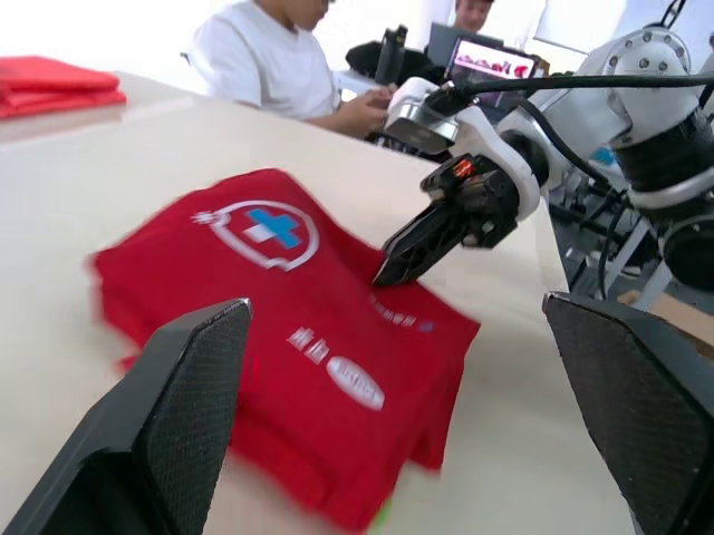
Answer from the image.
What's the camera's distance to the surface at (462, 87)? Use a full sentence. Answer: Looking through the camera, the surface at (462, 87) is about 25.8 cm away.
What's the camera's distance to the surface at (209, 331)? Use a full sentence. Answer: Looking through the camera, the surface at (209, 331) is about 7.9 cm away.
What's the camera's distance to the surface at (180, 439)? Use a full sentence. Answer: Looking through the camera, the surface at (180, 439) is about 6.6 cm away.
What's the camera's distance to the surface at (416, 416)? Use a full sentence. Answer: Looking through the camera, the surface at (416, 416) is about 21.9 cm away.
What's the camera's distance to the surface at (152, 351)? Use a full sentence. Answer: Looking through the camera, the surface at (152, 351) is about 7.1 cm away.
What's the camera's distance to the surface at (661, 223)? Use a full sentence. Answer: Looking through the camera, the surface at (661, 223) is about 32.5 cm away.
